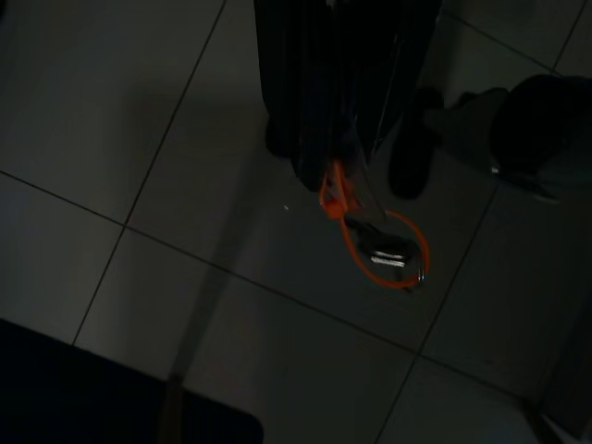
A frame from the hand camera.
[request] How far off is the spot at pixel (x=559, y=60) from whoever took this picture? (in meters)
[reply] approx. 0.691 m
[request] What's the depth to the spot at pixel (x=563, y=15)? (in meters)
[reply] approx. 0.697 m
[request] Find the depth of the spot at pixel (x=150, y=245). (in meters)
[reply] approx. 0.692 m
